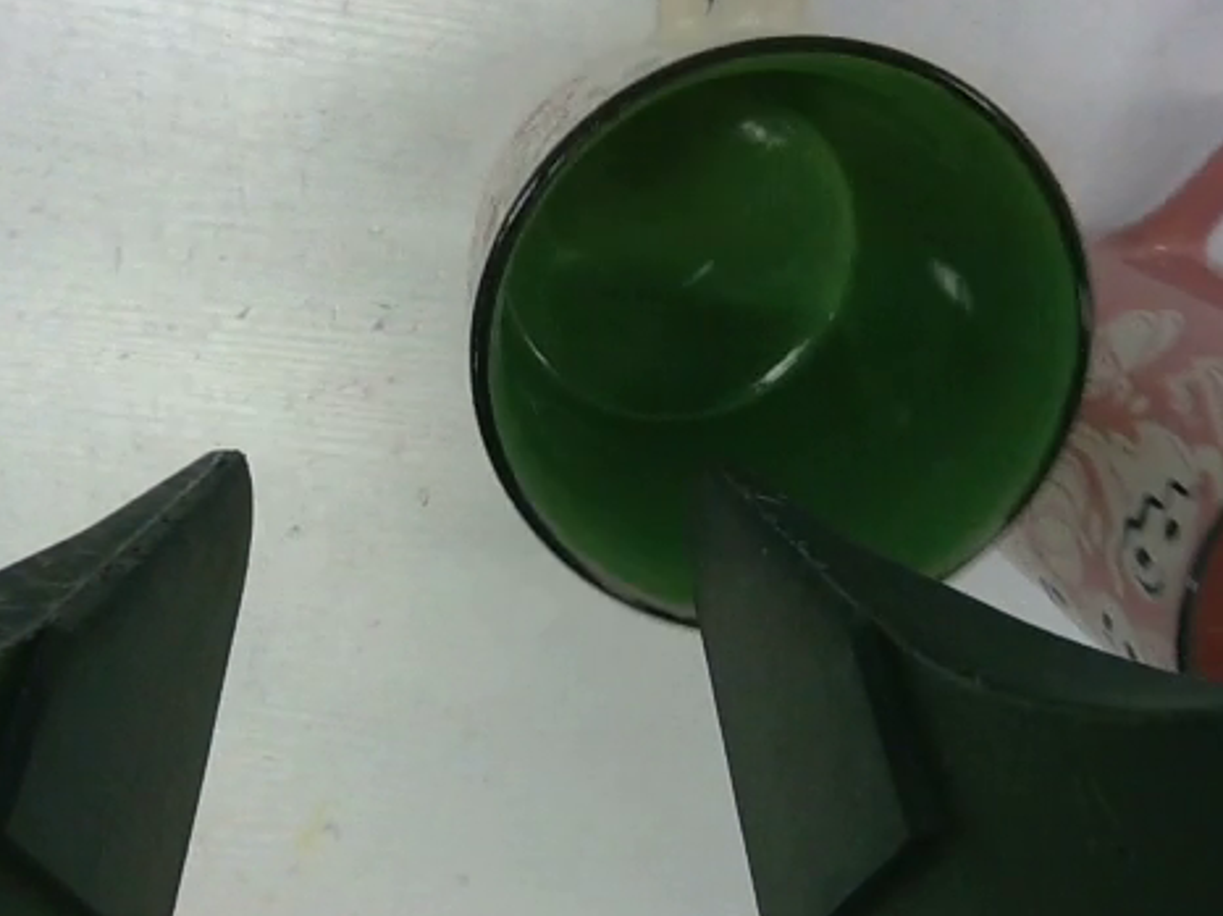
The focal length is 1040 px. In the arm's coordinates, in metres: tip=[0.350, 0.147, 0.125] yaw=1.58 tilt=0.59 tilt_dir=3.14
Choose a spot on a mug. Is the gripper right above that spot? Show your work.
Mug: pixel (770, 253)
Spot straight below the gripper: (468, 429)
Gap right in the image: about 0.077 m
Gap up in the image: about 0.010 m
Image right, in the arm's axes = (cos(yaw), sin(yaw)) = (cos(1.58), sin(1.58)) = (-0.009, 1.000)
Image up, in the arm's axes = (-sin(yaw), cos(yaw)) = (-1.000, -0.009)
Move = gap right * image right + gap up * image up = 0.077 * (-0.009, 1.000) + 0.010 * (-1.000, -0.009) = (-0.011, 0.077) m
Goal = tip + move = (0.350, 0.147) + (-0.011, 0.077) = (0.339, 0.224) m
Distance to move = sqrt((-0.011)^2 + 0.077^2) = 0.078 m
Lined up (within 0.02 m)? 0.078 >= 0.02, so no
